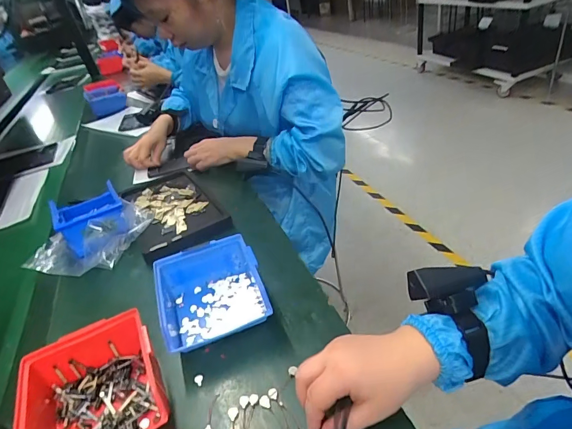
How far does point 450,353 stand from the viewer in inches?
12.66

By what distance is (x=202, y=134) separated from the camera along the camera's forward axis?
3.260 ft

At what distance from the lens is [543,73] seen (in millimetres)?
1832

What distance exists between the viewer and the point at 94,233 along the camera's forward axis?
0.59m

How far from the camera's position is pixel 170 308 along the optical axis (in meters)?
0.49

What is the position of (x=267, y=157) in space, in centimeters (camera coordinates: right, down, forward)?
(-3.8, -11.7, 75.2)

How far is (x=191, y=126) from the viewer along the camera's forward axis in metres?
0.96

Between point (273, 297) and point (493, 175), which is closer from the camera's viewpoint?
point (273, 297)

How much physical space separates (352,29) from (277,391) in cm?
273.5

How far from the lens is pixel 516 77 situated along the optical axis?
5.938 ft

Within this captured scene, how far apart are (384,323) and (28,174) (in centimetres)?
119.1

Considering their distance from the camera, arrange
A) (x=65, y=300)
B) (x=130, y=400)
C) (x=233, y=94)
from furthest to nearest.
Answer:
(x=233, y=94), (x=65, y=300), (x=130, y=400)

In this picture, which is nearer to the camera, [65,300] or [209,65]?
[65,300]

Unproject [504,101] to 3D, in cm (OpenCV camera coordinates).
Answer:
(112.8, -58.7, 188.9)

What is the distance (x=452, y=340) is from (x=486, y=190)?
193.4 cm

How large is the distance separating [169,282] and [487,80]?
2.05 meters

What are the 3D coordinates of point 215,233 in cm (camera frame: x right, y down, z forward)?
(-11.6, 3.1, 60.6)

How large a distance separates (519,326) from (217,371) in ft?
1.01

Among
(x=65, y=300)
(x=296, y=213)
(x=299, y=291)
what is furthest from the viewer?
(x=296, y=213)

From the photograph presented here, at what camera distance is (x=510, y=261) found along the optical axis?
1.227ft

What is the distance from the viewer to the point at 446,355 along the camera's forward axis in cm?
32.2

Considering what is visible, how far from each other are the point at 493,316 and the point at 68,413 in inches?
17.17

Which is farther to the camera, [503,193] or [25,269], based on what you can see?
[503,193]
